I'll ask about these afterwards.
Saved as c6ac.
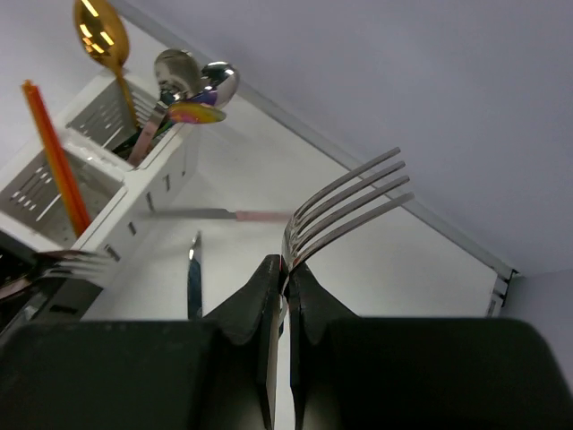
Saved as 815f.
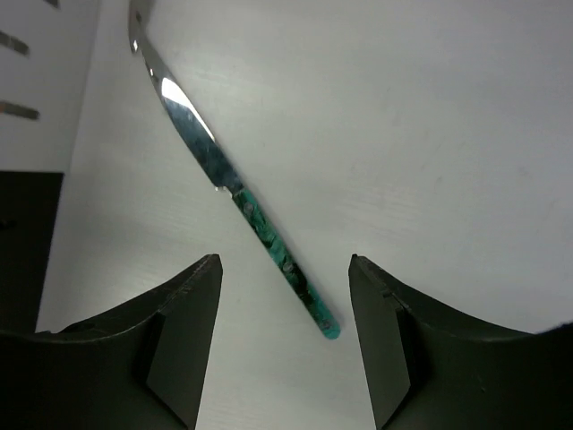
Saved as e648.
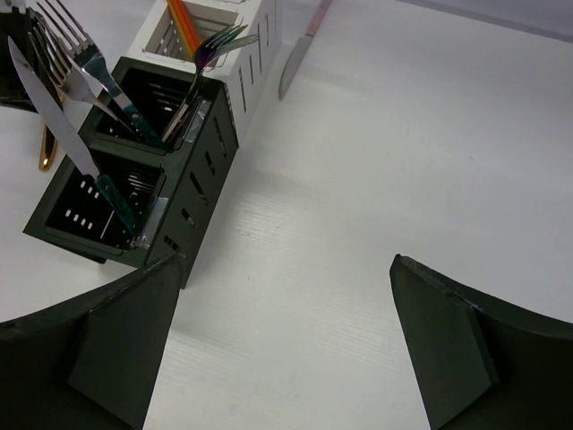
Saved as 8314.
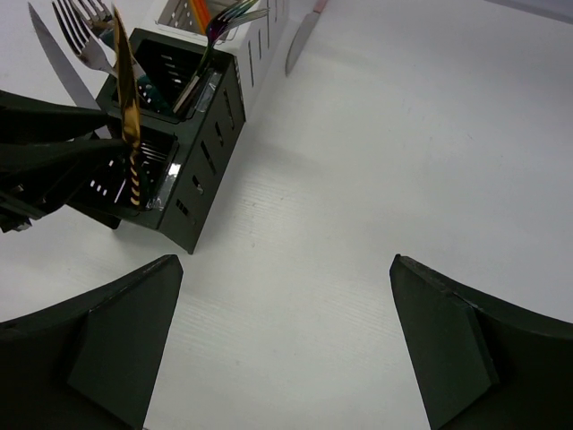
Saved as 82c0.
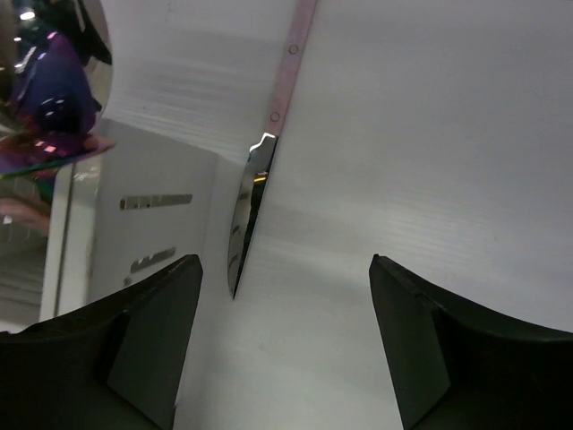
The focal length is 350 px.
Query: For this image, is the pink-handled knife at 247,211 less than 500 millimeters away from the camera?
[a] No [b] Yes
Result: [b] Yes
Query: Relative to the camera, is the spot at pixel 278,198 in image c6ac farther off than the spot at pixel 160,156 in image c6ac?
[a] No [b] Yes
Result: [b] Yes
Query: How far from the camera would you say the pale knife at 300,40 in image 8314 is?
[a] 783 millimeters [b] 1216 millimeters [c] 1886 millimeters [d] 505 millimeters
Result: [d] 505 millimeters
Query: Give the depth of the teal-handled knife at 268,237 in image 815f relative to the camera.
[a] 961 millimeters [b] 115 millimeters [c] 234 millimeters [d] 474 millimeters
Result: [c] 234 millimeters
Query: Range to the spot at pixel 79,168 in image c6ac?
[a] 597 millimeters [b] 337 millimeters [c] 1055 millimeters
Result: [b] 337 millimeters
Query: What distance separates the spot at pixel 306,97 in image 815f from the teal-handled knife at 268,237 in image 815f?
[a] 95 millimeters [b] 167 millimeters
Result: [a] 95 millimeters
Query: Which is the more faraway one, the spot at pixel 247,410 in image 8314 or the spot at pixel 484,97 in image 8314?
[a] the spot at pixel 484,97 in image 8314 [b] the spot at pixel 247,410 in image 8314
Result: [a] the spot at pixel 484,97 in image 8314
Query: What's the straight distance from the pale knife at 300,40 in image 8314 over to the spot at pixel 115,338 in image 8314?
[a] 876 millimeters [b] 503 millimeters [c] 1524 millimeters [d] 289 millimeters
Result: [b] 503 millimeters
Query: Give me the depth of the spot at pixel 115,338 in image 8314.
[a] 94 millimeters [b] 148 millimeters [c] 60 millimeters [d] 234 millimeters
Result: [a] 94 millimeters
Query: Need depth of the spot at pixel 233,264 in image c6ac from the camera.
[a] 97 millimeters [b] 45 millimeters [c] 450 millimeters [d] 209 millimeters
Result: [c] 450 millimeters
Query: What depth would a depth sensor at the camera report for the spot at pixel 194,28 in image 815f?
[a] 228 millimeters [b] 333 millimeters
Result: [a] 228 millimeters
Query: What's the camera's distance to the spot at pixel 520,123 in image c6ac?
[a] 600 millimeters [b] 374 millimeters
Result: [b] 374 millimeters
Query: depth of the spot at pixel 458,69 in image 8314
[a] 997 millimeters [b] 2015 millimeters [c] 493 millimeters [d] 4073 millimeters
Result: [c] 493 millimeters
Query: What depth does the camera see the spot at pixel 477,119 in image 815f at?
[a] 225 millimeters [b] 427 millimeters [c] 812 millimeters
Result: [a] 225 millimeters
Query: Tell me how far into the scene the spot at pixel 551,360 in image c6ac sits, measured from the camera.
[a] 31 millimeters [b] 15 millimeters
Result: [a] 31 millimeters
